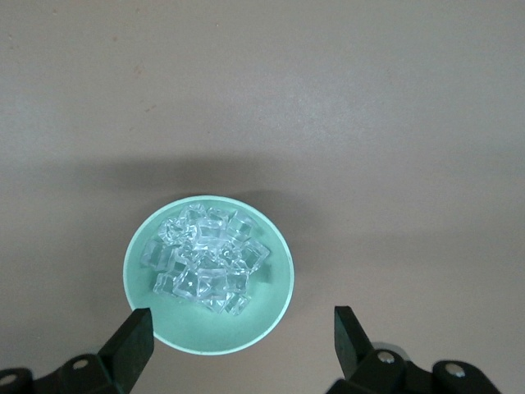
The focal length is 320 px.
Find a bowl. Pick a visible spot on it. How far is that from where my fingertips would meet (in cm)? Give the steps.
Where the fingertips would meet: at (243, 314), depth ≈ 16.4 cm
Bowl: at (186, 326), depth ≈ 27.9 cm
Ahead = object depth − fingertip depth = 27.9 − 16.4 = 11.5 cm
Right of the fingertips ≈ -5.8 cm
Down from the fingertips ≈ 5.3 cm
Total distance = √(ahead² + right² + down²) = √(11.5² + (-5.8)² + 5.3²) = 13.9 cm
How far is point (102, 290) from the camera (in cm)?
30.5
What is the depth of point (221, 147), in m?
0.285
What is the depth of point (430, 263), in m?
0.314
